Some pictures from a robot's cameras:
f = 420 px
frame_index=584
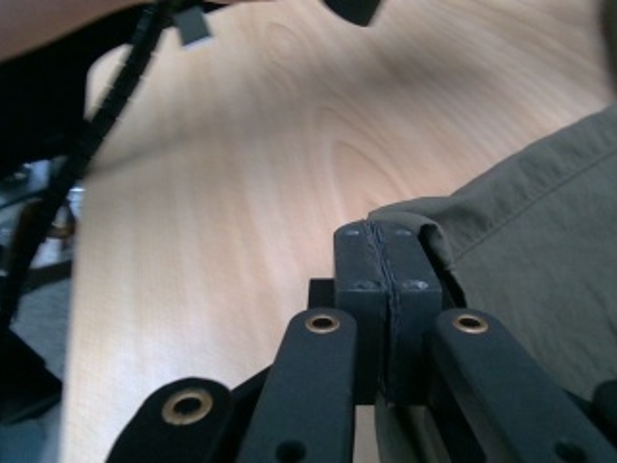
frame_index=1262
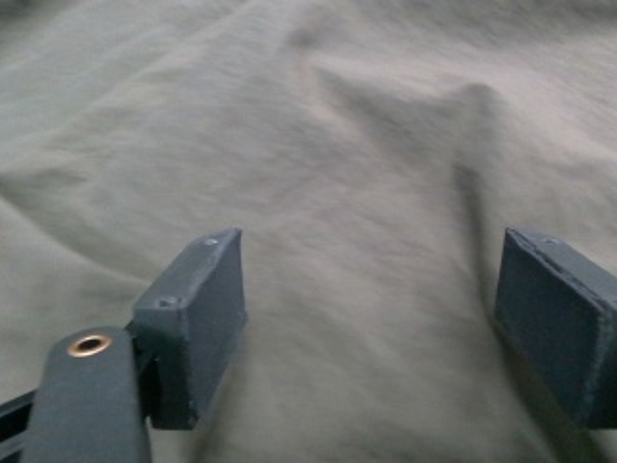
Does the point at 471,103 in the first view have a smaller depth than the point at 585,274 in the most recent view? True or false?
False.
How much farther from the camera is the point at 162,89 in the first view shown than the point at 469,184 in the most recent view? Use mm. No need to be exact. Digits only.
132
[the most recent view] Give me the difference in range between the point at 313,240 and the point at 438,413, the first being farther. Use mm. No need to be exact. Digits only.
29
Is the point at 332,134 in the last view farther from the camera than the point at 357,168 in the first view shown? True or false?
False.
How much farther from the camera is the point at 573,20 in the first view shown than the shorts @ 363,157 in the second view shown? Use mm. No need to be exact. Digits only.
64
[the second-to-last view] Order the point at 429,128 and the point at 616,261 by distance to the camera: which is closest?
point at 616,261
